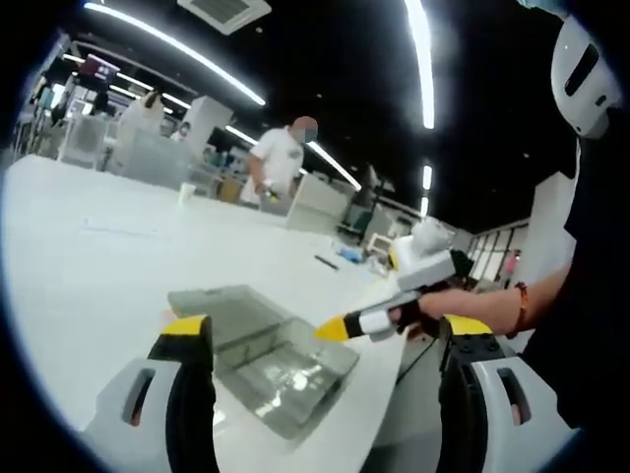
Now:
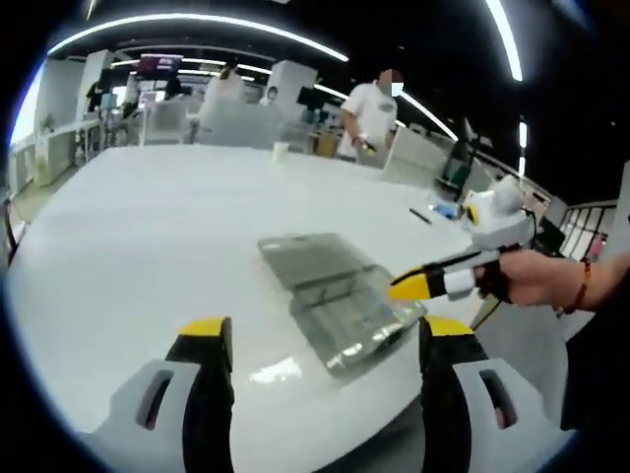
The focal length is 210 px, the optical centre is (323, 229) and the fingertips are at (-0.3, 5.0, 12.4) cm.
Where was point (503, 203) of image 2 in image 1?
[424, 245]
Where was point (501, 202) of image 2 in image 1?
[422, 245]
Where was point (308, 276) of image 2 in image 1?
[229, 334]
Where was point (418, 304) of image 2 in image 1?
[348, 351]
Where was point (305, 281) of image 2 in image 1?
[227, 340]
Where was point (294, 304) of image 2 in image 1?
[219, 366]
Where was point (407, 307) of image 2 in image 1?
[337, 356]
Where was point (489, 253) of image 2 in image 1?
[408, 294]
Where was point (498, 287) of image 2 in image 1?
[430, 323]
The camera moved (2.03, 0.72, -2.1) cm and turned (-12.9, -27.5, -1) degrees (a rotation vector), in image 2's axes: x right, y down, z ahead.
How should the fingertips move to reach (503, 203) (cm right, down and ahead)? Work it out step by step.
In image 1: (424, 245)
Lens distortion: too large to triangulate
Depth ≈ 16.0 cm
Right of the camera ≈ 19.1 cm
Down from the camera ≈ -2.8 cm
From the fingertips = (right, down, depth) - fingertips = (19.1, -2.8, 16.0) - (-0.3, 5.0, 12.4) = (19.4, -7.8, 3.6) cm
If I closed now, would that point be between the fingertips? no
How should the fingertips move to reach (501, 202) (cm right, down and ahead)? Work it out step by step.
In image 1: (422, 245)
Lens distortion: too large to triangulate
Depth ≈ 16.2 cm
Right of the camera ≈ 18.9 cm
Down from the camera ≈ -2.9 cm
From the fingertips = (right, down, depth) - fingertips = (18.9, -2.9, 16.2) - (-0.3, 5.0, 12.4) = (19.2, -7.9, 3.8) cm
If I closed now, would that point be between the fingertips? no
